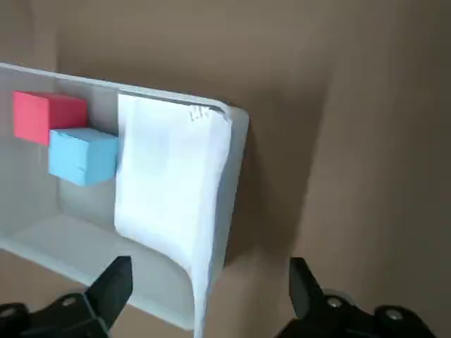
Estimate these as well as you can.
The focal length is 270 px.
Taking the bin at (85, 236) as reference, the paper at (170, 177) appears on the right side in the photo.
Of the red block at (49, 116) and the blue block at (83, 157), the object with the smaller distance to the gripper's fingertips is the blue block.
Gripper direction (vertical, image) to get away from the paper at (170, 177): down.
